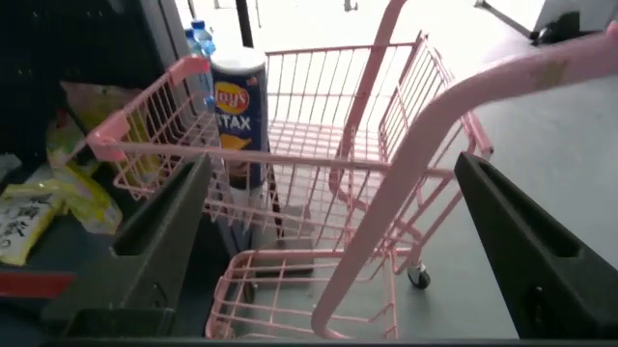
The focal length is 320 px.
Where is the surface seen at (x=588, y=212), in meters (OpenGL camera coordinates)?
(1.019, -0.139, -1.135)

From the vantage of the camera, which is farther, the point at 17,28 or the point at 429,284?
the point at 429,284

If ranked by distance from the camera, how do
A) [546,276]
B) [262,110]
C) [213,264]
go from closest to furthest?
[546,276] < [262,110] < [213,264]

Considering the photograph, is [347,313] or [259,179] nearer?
[259,179]

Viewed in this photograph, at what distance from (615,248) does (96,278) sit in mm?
1440

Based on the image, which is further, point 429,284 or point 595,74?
point 429,284

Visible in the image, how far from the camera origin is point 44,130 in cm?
63.7

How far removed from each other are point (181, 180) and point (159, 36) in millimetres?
522

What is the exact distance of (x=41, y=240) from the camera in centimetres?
51.5

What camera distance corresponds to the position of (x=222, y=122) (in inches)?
16.04

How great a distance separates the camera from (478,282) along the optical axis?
948mm

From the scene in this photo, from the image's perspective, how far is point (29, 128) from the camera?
2.090ft

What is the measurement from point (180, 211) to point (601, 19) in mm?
2985

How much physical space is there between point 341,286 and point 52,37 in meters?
0.567

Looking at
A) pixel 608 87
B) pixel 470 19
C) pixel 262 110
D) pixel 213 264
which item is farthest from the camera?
pixel 470 19

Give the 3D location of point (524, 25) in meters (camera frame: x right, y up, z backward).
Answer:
(1.502, 1.029, -2.158)

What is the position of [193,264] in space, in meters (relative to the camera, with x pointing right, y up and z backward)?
(-0.311, -0.249, -0.867)

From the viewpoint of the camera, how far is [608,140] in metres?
1.395

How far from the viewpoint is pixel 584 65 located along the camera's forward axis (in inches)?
7.50

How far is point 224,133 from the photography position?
1.367 feet

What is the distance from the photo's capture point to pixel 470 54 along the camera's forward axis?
88.15 inches

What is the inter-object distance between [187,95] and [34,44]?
0.235m

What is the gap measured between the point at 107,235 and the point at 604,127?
1987mm
